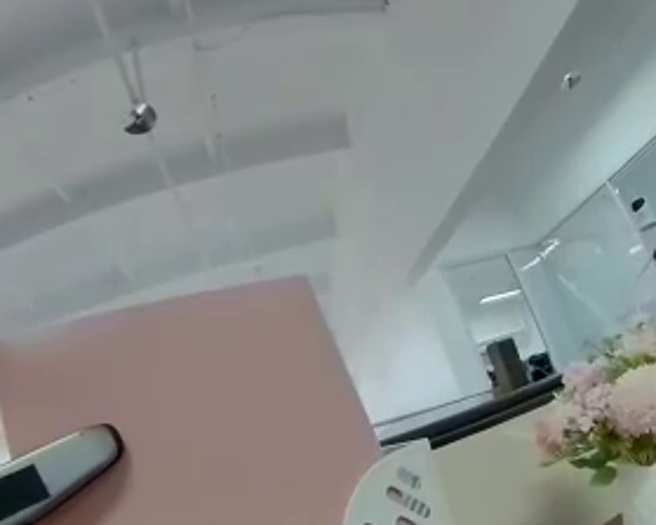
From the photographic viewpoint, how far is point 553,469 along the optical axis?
0.50 meters

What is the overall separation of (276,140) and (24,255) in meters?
2.87

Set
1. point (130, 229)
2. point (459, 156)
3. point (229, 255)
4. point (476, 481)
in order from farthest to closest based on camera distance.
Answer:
point (229, 255)
point (130, 229)
point (459, 156)
point (476, 481)

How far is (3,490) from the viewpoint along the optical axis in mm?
107

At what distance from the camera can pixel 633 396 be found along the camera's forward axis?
0.849 feet

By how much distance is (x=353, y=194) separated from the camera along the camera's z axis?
3.90 m

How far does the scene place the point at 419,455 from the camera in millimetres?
246

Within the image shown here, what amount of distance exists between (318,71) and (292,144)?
2.507 feet

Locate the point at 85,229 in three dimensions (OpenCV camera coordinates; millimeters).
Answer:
(-2458, -452, 3304)

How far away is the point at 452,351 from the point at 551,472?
2797mm

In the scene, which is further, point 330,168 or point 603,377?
point 330,168

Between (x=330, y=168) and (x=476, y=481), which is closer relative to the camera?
(x=476, y=481)

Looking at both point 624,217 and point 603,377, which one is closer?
point 603,377

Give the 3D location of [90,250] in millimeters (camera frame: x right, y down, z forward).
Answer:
(-2594, -247, 3546)

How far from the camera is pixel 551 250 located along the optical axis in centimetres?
375.2

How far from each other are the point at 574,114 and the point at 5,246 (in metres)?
5.31

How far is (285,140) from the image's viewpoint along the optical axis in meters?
3.43

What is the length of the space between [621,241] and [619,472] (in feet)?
11.73

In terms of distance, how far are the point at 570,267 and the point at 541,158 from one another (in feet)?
4.26

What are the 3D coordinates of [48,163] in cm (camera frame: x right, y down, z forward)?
(-227.2, -94.8, 255.6)

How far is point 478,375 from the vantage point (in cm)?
306.6

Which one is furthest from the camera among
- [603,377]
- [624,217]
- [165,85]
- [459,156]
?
[624,217]

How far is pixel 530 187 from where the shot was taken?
10.916 feet
